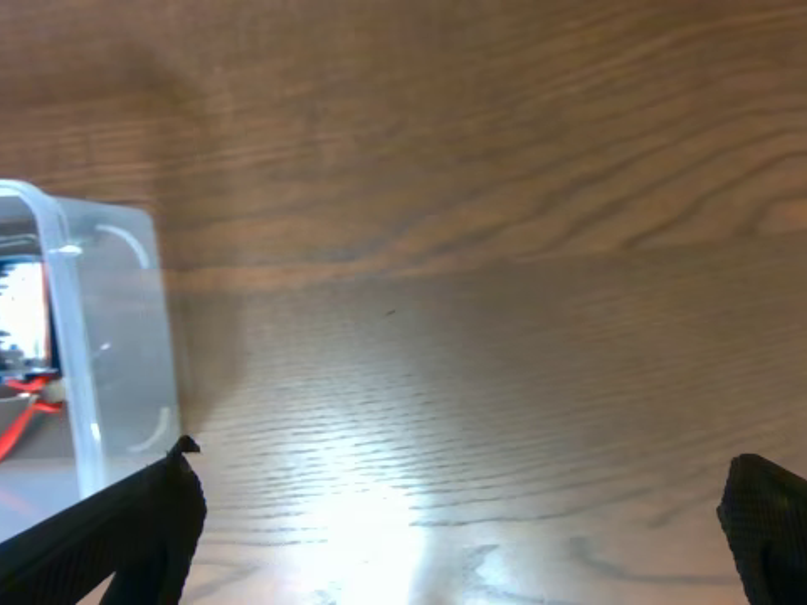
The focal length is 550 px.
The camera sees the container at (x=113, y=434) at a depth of 26.9 cm.
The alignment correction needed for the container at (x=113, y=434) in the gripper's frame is 17.2 cm to the left and 10.1 cm down.
